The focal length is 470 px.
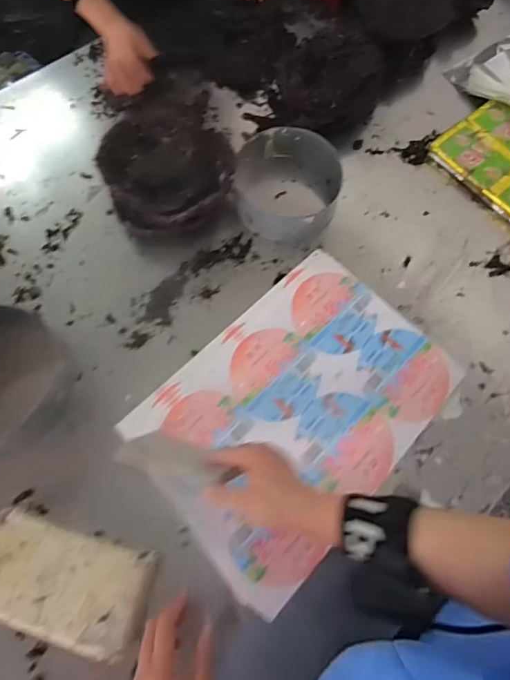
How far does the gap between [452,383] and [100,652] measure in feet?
1.87

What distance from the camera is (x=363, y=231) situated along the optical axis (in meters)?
0.84

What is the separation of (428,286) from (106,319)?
21.51 inches

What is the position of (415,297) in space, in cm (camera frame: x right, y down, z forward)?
(27.3, -8.5, 80.7)

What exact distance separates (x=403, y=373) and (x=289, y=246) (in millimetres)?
284

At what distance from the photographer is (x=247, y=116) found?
2.824 feet

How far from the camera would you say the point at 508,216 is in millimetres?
844

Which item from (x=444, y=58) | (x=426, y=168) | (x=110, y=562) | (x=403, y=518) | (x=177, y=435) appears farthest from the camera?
(x=444, y=58)

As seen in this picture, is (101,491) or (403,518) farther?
(101,491)

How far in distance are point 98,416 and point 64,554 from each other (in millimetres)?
168

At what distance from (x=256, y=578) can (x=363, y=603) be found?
0.13 metres

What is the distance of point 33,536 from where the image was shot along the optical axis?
0.64 metres

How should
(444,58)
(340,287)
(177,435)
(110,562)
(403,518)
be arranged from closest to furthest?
(403,518) → (110,562) → (177,435) → (340,287) → (444,58)

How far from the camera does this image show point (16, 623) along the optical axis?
63.2 centimetres

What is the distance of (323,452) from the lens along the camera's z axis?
0.72 metres

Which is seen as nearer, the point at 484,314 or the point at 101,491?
the point at 101,491

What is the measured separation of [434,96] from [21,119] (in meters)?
0.90

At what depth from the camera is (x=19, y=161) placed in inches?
33.37

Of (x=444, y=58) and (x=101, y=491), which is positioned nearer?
(x=101, y=491)

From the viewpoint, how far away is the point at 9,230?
80.8 cm

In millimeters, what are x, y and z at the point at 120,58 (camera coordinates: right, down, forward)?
(-259, -544, 797)

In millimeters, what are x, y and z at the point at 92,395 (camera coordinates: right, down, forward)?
(-243, 69, 737)

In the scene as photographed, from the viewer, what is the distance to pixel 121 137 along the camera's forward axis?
2.341ft
